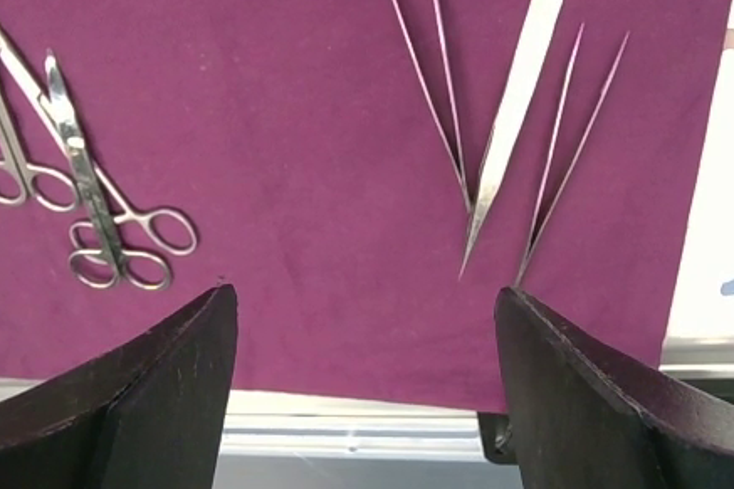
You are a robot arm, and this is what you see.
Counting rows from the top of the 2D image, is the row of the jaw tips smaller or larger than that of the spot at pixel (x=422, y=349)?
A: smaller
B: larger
A
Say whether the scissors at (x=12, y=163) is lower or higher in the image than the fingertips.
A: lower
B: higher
B
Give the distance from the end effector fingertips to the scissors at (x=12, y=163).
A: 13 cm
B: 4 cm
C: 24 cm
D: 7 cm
C
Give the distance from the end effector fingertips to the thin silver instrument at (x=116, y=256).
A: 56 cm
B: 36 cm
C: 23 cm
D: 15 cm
C
